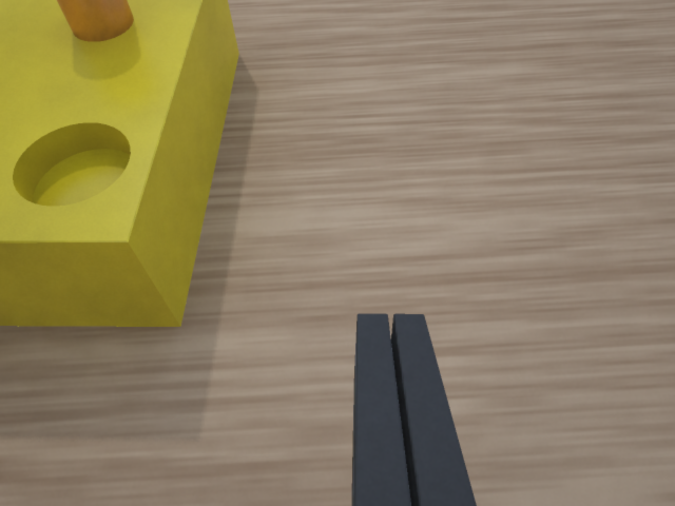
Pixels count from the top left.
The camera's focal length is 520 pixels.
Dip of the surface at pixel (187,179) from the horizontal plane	90°
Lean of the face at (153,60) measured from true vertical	90°
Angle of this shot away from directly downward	35°
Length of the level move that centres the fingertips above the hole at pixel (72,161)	0.16 metres
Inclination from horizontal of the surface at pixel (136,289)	90°
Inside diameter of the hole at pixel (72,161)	0.05 metres
